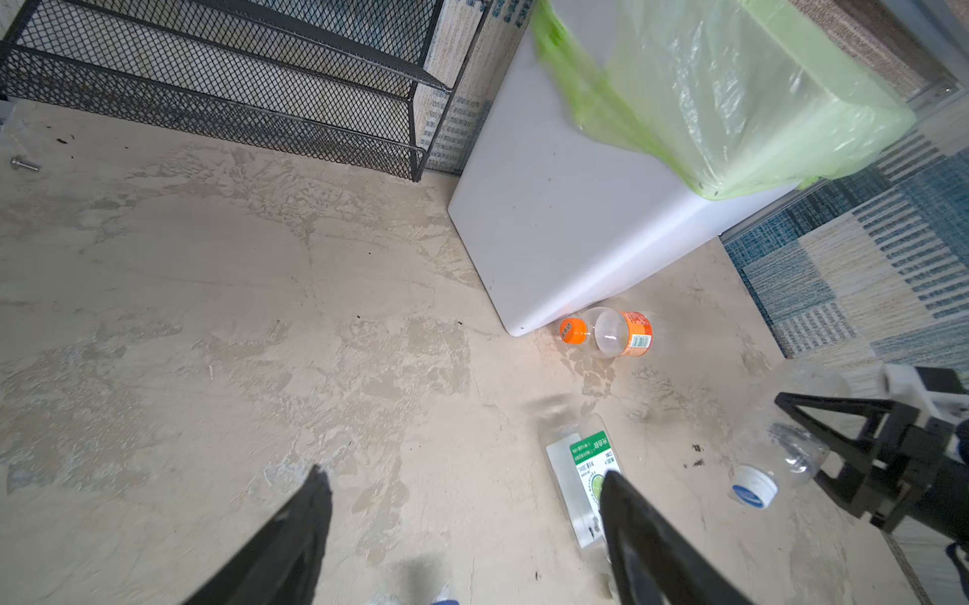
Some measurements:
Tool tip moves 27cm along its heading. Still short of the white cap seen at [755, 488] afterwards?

No.

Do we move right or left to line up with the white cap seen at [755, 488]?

Right.

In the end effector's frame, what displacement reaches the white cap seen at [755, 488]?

Right 26.9cm; down 20.2cm; forward 13.8cm.

